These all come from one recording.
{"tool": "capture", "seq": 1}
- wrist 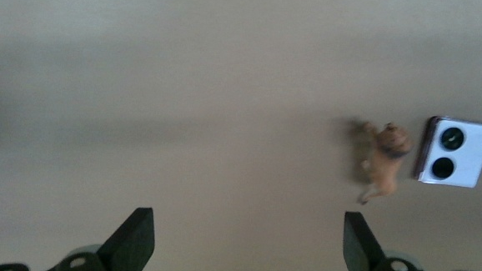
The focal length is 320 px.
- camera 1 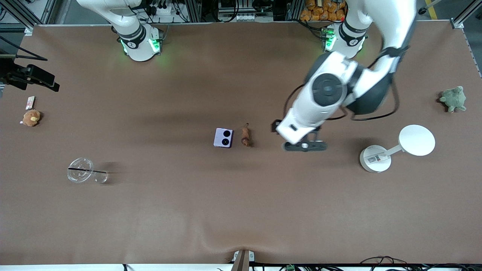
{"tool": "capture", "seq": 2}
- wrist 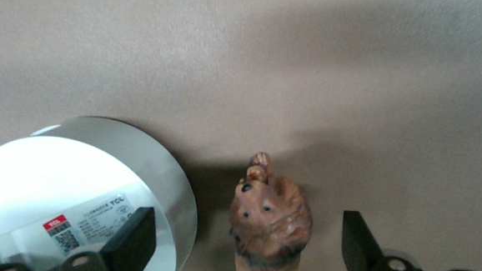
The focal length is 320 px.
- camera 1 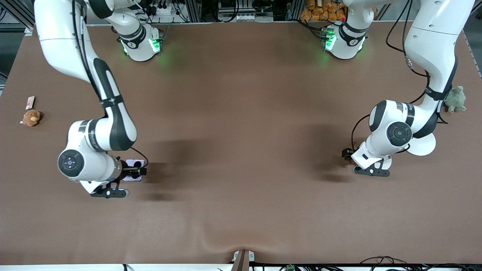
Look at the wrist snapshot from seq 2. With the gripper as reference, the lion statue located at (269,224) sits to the right.
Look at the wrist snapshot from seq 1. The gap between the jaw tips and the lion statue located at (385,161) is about 23.2 cm.
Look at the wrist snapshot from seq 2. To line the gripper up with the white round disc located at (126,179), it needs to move 5.8 cm to the left.
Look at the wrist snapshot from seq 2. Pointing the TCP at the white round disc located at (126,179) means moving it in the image up.
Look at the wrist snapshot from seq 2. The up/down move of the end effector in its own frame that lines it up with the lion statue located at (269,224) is 2.4 cm up.
